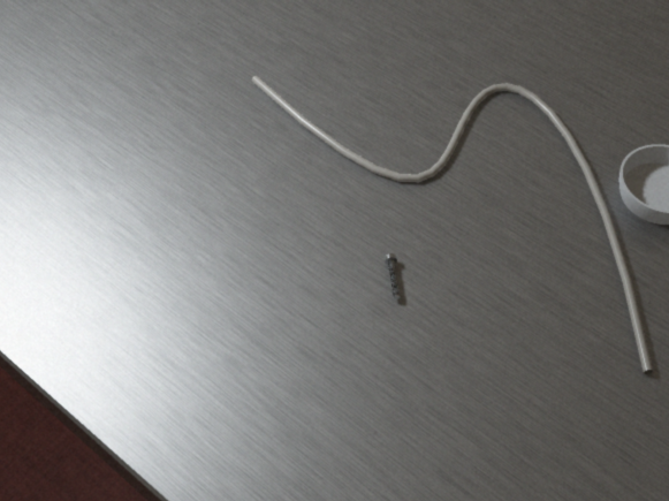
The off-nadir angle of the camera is 37°.
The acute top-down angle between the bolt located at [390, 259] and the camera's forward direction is 4°.
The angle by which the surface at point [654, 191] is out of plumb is 90°.
